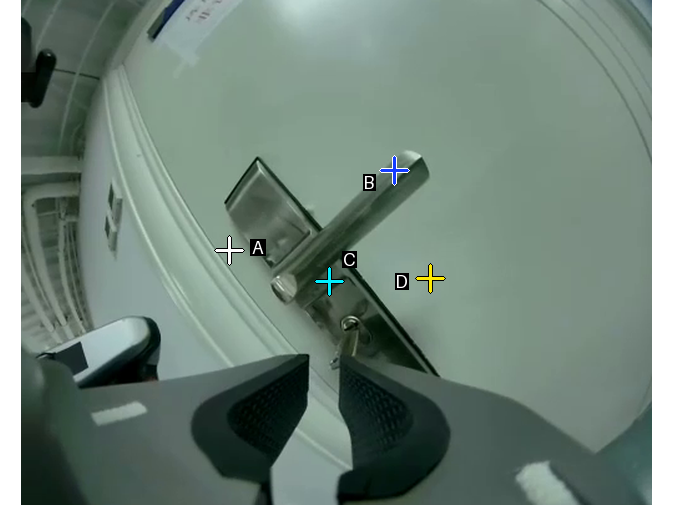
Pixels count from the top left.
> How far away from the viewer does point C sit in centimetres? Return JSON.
{"answer_cm": 17.0}
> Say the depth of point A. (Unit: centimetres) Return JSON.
{"answer_cm": 20.7}
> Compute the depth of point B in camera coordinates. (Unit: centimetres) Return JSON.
{"answer_cm": 9.6}
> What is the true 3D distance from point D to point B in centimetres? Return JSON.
{"answer_cm": 10.2}
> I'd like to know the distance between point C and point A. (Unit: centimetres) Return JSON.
{"answer_cm": 13.1}
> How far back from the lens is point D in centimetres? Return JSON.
{"answer_cm": 15.4}
